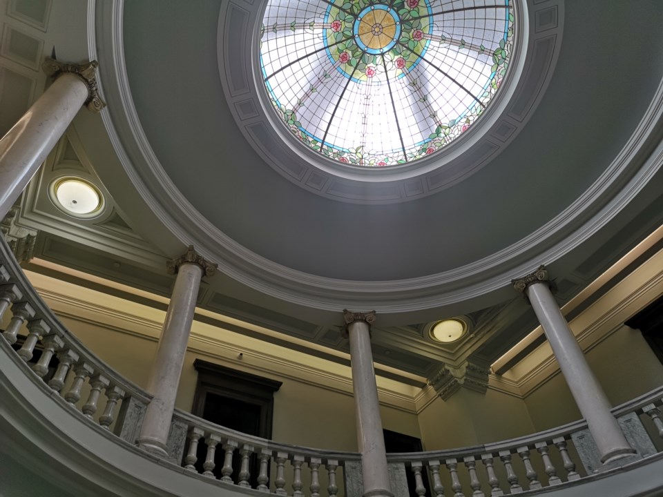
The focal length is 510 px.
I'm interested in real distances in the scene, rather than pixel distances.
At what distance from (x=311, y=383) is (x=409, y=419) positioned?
8.72 feet

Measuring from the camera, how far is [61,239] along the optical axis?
8898mm

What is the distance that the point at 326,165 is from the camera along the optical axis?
33.7ft

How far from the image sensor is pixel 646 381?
9.57 meters

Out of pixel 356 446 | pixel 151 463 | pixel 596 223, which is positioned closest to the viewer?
pixel 151 463

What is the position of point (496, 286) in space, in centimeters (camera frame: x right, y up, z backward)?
(326, -76, -1009)

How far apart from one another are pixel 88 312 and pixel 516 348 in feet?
30.7

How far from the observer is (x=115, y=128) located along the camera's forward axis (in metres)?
7.74

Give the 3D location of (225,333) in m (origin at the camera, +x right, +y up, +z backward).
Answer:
(-2.35, -1.89, -11.31)

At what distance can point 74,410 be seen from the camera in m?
5.05

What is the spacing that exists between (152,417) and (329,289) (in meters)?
4.90

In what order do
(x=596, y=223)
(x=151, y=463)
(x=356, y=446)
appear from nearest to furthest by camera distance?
(x=151, y=463) < (x=596, y=223) < (x=356, y=446)

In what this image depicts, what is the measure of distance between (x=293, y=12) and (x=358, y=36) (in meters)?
1.46

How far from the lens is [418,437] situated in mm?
12062

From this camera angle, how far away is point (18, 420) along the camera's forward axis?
437 centimetres

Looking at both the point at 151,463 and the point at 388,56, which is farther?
the point at 388,56

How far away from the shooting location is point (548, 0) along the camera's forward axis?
26.9 ft

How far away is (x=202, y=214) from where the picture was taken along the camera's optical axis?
9.56m

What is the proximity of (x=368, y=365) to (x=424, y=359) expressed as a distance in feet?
10.6

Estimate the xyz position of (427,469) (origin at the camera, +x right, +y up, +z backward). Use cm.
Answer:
(209, -482, -1117)

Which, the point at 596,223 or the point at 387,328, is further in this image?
the point at 387,328

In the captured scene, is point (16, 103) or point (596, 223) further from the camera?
point (596, 223)

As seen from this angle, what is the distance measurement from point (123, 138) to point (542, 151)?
24.0ft
